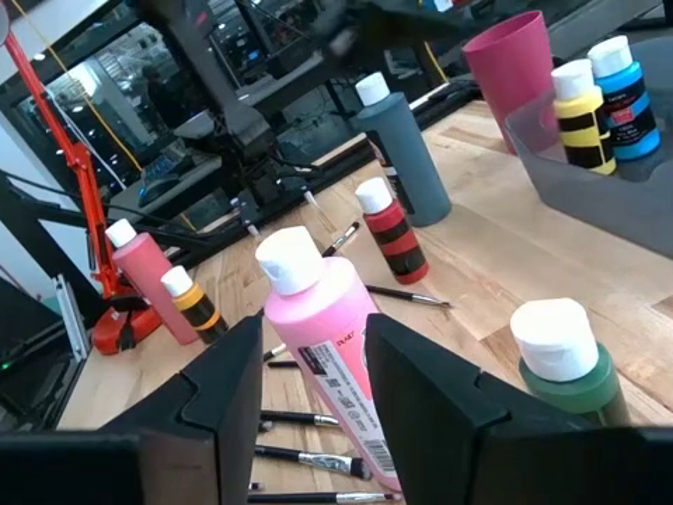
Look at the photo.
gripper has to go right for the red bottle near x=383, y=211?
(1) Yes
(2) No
(1) Yes
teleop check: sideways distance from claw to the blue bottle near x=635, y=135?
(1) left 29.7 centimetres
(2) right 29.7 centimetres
(2) right 29.7 centimetres
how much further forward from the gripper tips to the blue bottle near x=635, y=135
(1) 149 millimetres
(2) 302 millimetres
(2) 302 millimetres
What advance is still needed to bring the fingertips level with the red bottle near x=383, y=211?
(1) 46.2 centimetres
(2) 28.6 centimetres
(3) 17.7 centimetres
(2) 28.6 centimetres
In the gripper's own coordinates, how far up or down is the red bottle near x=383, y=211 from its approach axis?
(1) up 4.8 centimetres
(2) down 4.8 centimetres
(2) down 4.8 centimetres
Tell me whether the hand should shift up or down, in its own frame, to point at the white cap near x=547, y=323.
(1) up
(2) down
(2) down
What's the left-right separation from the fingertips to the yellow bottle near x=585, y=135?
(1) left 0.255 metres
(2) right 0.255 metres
(2) right 0.255 metres
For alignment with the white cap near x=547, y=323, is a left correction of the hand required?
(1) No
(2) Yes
(1) No
